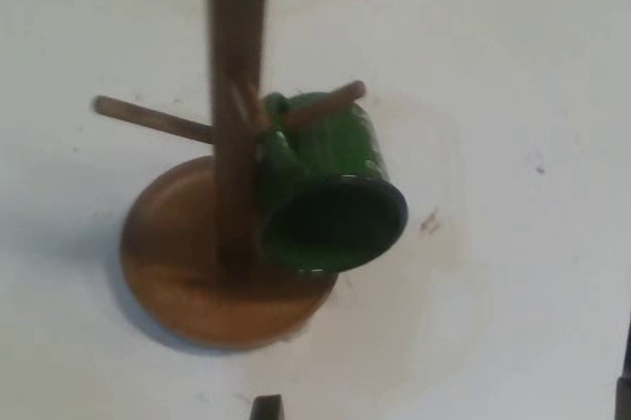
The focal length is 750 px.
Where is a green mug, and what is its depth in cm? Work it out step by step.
Location: (332, 211)
Endpoints: (258, 182), (388, 182)
Size in pixels = 388 − 258 = 130 px
Actual size ≈ 7.2 cm
Distance from the camera = focal length × actual size ÷ size in pixels = 750 × 7.2 ÷ 130 = 41.5 cm
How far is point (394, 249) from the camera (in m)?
0.541
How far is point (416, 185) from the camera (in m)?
0.567
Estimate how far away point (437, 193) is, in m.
0.565
